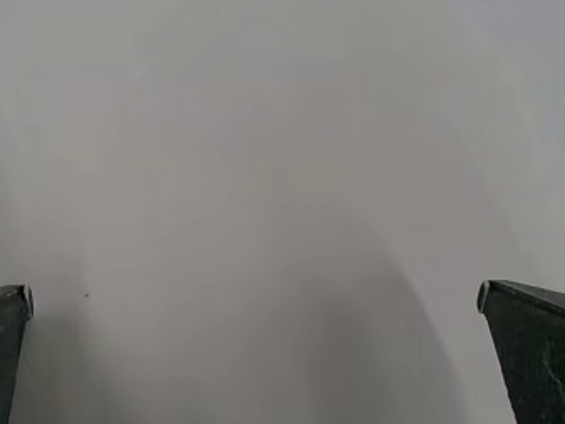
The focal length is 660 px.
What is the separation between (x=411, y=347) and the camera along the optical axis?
0.117m

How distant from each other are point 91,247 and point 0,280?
15 mm

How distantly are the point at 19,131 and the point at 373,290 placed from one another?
6.9 cm

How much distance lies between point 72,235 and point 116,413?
3.0cm

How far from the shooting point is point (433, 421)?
4.26 inches

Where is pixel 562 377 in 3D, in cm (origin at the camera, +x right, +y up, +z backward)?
(3.3, -2.0, -7.9)

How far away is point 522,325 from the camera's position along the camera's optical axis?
9.0cm

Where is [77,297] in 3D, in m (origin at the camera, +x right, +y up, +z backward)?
(-0.033, -0.014, -0.102)

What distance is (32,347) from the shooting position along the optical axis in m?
0.097

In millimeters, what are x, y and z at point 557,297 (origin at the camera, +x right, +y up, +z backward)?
(37, -12, -90)

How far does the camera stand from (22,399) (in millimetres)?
93

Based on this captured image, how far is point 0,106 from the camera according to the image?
0.376ft

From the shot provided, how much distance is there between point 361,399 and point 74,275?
0.169ft

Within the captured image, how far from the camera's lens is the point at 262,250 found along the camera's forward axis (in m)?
0.118

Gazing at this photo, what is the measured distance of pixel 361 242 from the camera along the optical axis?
4.93 inches

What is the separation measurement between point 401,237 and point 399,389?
0.100 ft

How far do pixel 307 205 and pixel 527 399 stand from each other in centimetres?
5.3

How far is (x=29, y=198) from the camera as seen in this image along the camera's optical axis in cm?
10.8
